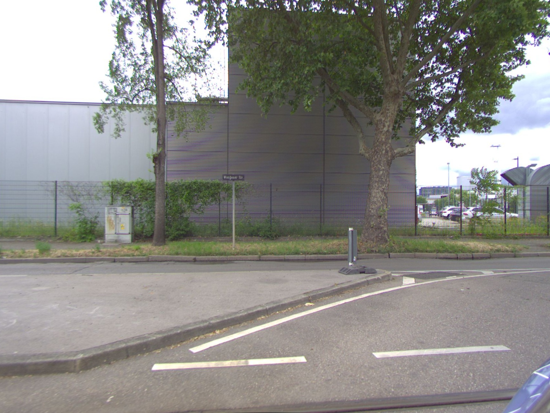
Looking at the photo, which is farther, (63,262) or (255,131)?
(255,131)

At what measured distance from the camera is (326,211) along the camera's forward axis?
19.9 metres

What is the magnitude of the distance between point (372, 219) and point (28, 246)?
45.0ft

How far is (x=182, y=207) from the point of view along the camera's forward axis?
52.4 feet

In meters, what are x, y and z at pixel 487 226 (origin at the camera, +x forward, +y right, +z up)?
(19.38, 11.98, -1.07)

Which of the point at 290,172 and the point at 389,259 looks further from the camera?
the point at 290,172

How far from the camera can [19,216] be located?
60.4ft

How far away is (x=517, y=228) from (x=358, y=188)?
8.45m

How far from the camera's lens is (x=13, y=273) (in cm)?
848

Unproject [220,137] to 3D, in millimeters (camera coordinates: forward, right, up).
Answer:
(19196, -3057, 3752)

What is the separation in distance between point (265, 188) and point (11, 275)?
43.8 feet

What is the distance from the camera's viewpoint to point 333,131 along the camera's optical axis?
20.0 meters

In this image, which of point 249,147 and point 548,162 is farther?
point 548,162

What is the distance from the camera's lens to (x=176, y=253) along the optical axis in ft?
38.7

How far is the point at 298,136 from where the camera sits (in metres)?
19.7

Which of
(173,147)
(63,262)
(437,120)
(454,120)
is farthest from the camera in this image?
(173,147)

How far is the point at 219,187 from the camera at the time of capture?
1632cm

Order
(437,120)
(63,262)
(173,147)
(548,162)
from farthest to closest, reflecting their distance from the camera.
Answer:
(548,162) > (173,147) > (437,120) > (63,262)

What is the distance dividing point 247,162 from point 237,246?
7.80 metres

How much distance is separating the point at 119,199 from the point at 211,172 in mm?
5315

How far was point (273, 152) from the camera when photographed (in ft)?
64.2

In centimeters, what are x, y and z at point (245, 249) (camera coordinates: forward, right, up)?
(1222, -104, -148)

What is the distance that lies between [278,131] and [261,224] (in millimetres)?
5837
